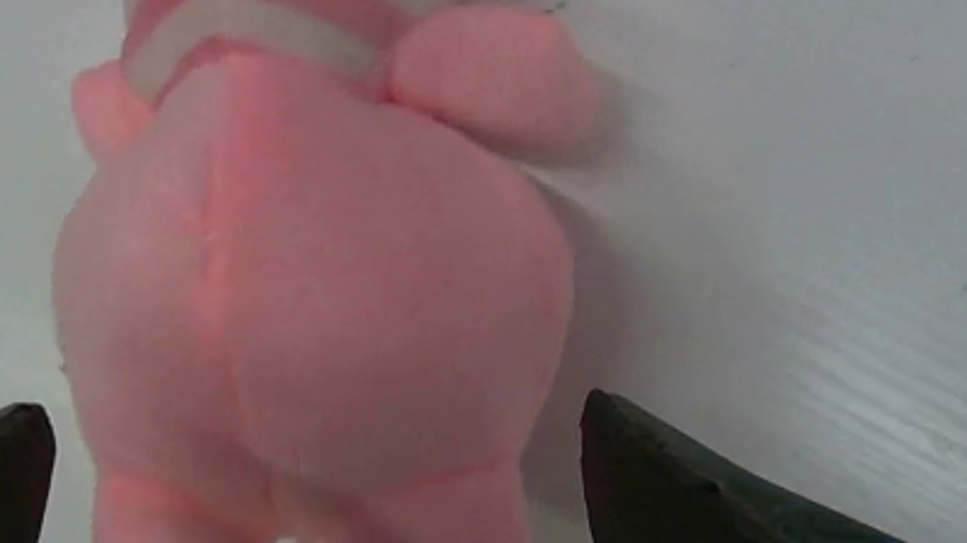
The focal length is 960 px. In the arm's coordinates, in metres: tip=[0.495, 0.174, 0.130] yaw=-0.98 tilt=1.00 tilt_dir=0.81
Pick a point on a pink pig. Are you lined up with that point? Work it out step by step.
Pink pig: at (318, 289)
Where the gripper would land, going straight down: (355, 416)
Gap right in the picture ≈ -0.004 m
Gap up in the picture ≈ 0.022 m
Picture right, in the arm's axes = (cos(yaw), sin(yaw)) = (cos(-0.98), sin(-0.98)) = (0.557, -0.830)
Picture up, in the arm's axes = (-sin(yaw), cos(yaw)) = (0.830, 0.557)
Move = gap right × picture right + gap up × picture up = -0.004 × (0.557, -0.830) + 0.022 × (0.830, 0.557) = (0.016, 0.016) m
New position = tip + move = (0.495, 0.174) + (0.016, 0.016) = (0.511, 0.190) m
Length of the move = √(0.016² + 0.016²) = 0.023 m
Lined up (within 0.02 m)? 0.023 ≥ 0.02, so no
